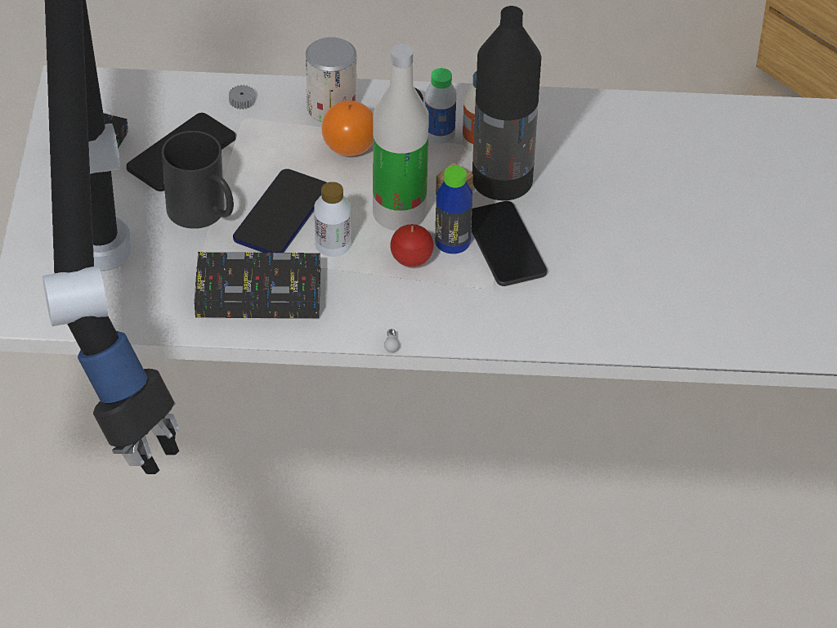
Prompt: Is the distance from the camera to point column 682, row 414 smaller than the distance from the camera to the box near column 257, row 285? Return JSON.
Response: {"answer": false}

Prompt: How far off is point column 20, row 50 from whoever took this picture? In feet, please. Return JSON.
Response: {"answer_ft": 16.5}

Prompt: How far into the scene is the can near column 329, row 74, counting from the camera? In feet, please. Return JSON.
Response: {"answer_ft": 11.6}

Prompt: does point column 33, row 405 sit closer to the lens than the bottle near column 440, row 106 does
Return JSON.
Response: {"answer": false}

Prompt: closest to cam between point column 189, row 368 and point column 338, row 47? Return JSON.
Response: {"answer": "point column 338, row 47"}

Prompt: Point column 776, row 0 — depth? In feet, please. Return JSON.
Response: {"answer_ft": 16.0}

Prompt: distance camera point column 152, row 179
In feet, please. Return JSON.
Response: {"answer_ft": 11.6}

